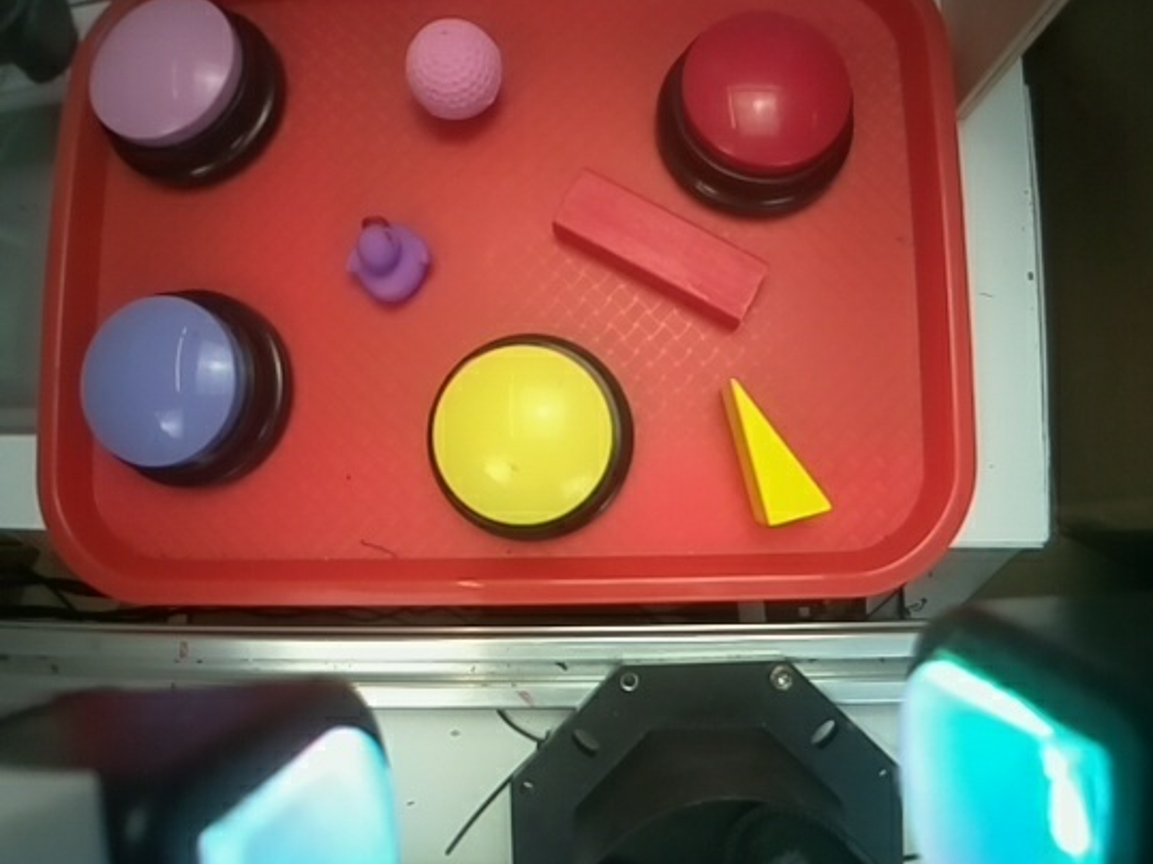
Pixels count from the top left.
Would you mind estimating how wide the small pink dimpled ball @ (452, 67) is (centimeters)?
It measures about 3.9 cm.

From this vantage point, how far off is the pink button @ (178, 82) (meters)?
Somewhere near 0.277 m.

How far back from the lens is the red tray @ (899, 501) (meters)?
Depth: 0.308 m.

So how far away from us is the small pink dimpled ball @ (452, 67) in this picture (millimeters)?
Close to 278 mm.

